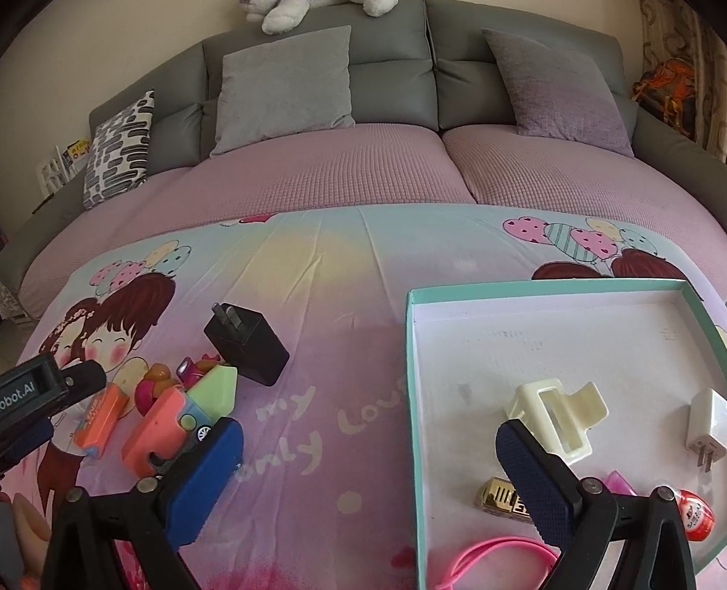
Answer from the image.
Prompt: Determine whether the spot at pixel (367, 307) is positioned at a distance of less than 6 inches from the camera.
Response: No

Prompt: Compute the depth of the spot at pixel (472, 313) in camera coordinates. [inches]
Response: Depth: 8.2 inches.

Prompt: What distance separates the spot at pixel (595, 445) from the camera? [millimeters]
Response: The depth is 129 millimeters.

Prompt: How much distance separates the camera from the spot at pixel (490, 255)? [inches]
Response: Approximately 10.4 inches.

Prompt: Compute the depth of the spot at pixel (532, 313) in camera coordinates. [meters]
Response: About 0.206 meters.

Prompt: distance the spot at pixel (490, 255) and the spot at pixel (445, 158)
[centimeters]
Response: Approximately 36.3 centimeters.

